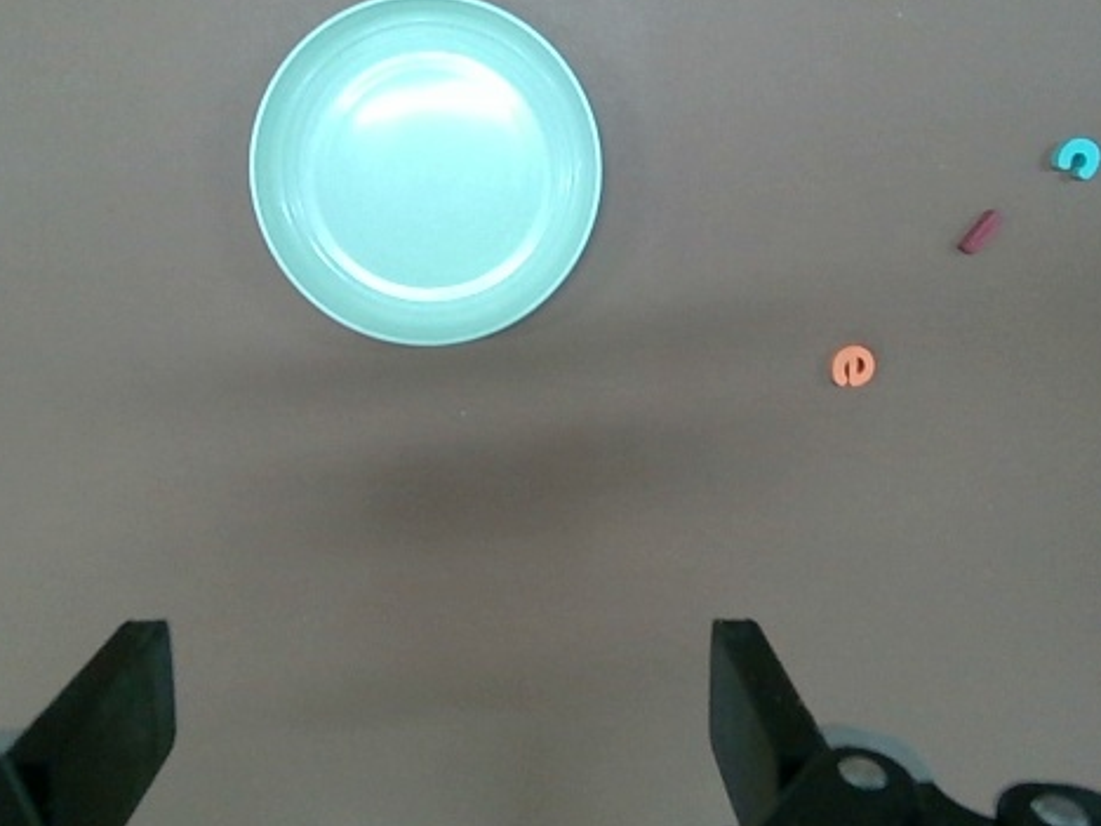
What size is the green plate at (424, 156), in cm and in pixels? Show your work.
Physical size ≈ 19.8 cm
Edges: (347, 10), (504, 326)
Apparent size = sqrt((504 - 347)^2 + (326 - 10)^2) = 353 px
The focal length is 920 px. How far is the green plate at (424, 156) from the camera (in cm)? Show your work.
Depth = focal length * physical size / apparent size = 920 * 19.8 / 353 = 51.6 cm
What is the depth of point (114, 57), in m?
0.526
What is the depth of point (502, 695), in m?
0.585
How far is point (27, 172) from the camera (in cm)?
53.5
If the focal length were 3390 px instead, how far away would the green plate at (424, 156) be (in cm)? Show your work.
Depth = focal length * physical size / apparent size = 3390 * 19.8 / 353 = 190.1 cm
